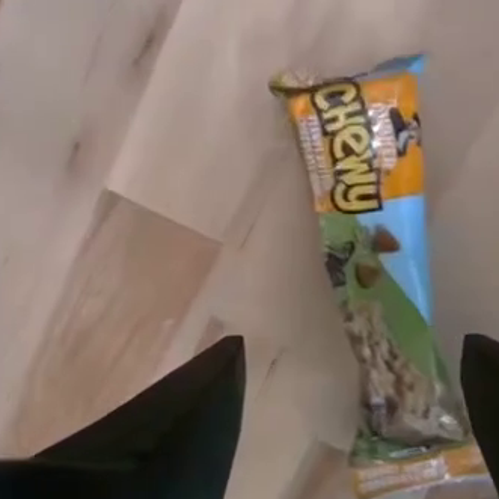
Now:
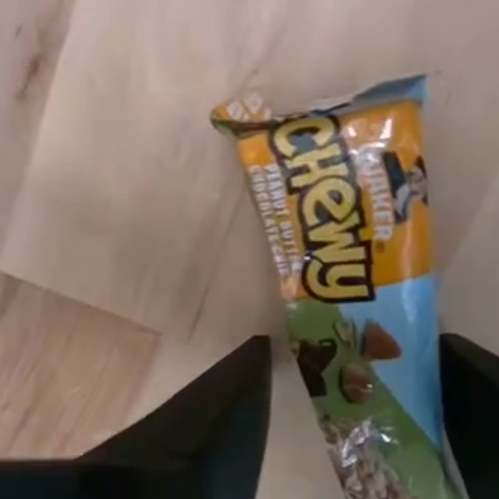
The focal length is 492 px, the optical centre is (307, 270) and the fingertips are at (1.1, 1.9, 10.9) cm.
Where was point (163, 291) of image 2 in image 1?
[225, 211]
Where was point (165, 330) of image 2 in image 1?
[224, 241]
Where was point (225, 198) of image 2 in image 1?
[276, 144]
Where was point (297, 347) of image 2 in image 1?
[326, 250]
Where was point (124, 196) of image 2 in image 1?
[201, 140]
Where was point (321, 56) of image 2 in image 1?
[353, 43]
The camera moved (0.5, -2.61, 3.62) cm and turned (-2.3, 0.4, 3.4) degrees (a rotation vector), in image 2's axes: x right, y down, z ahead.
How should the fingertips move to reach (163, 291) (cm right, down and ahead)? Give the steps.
Same point in image 1: (225, 211)
Lens distortion: small
Corrected for the turn = (225, 211) rotated by (2.3, -0.4, -3.4) degrees = (217, 196)
Shift in y = 196 - 291 = -95 px
Pixels from centre = 196 - 270 = -74 px
Depth = (focal length × move down - pixels from centre × move ahead) / shift = (492 × (-2.61) - (-74) × 3.62) / (-95) = (-1284.12 - (-267.88)) / (-95) = -1016.24 / (-95) = 10.7 cm
Right of the camera = (x - centre x) × depth / focal length = (163 - 307) × 10.7 / 492 = -3.1 cm
Down from the camera = (y - centre y) × depth / focal length = (291 - 270) × 10.7 / 492 = 0.5 cm
From the fingertips = (right, down, depth) - fingertips = (-3.1, 0.5, 10.7) - (1.1, 1.9, 10.9) = (-4.2, -1.4, -0.2) cm
Between the fingers? maybe
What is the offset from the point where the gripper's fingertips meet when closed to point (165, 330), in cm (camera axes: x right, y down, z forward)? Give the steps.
Same point in image 1: (224, 241)
Lens distortion: small
Corrected for the turn = (224, 241) rotated by (2.3, -0.4, -3.4) degrees = (218, 226)
Shift in y = 226 - 330 = -104 px
Pixels from centre = 226 - 270 = -44 px
Depth = (focal length × move down - pixels from centre × move ahead) / shift = (492 × (-2.61) - (-44) × 3.62) / (-104) = (-1284.12 - (-159.28)) / (-104) = -1124.84 / (-104) = 10.8 cm
Right of the camera = (x - centre x) × depth / focal length = (165 - 307) × 10.8 / 492 = -3.1 cm
Down from the camera = (y - centre y) × depth / focal length = (330 - 270) × 10.8 / 492 = 1.3 cm
From the fingertips = (right, down, depth) - fingertips = (-3.1, 1.3, 10.8) - (1.1, 1.9, 10.9) = (-4.2, -0.6, -0.1) cm
Between the fingers? maybe
